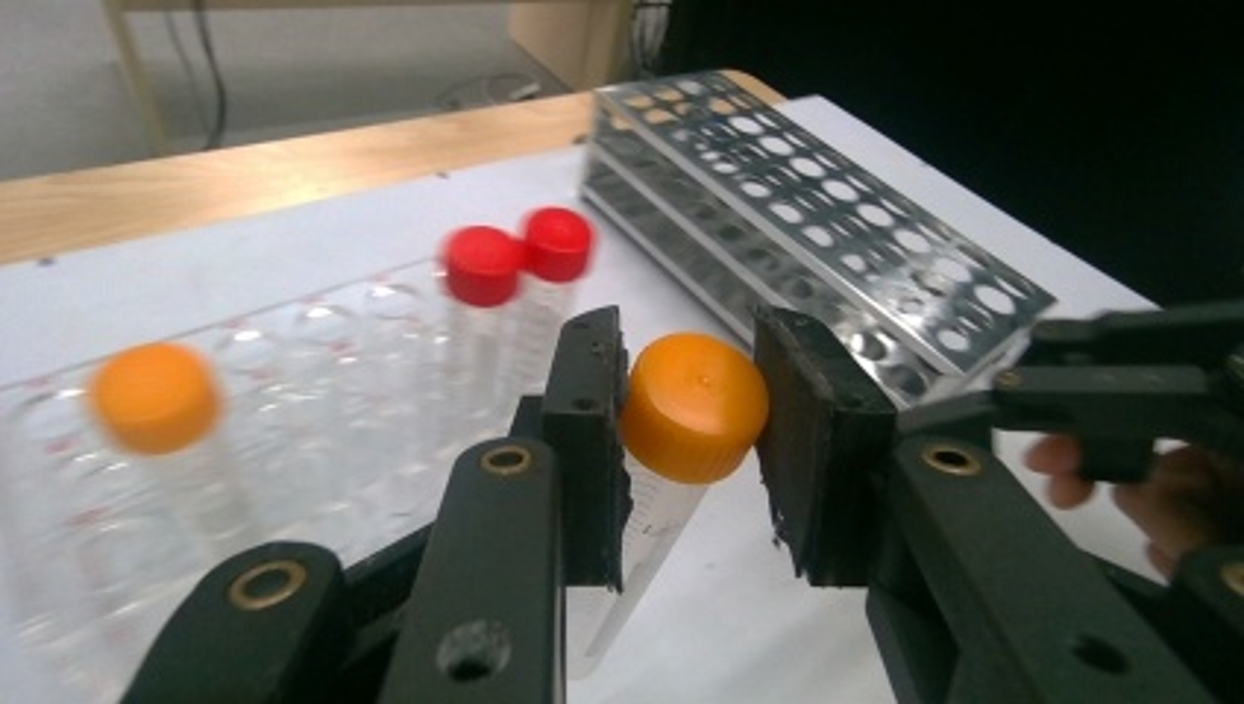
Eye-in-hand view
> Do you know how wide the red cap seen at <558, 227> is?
Roughly 1.7 cm.
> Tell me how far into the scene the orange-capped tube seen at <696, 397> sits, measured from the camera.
Roughly 9.9 cm.
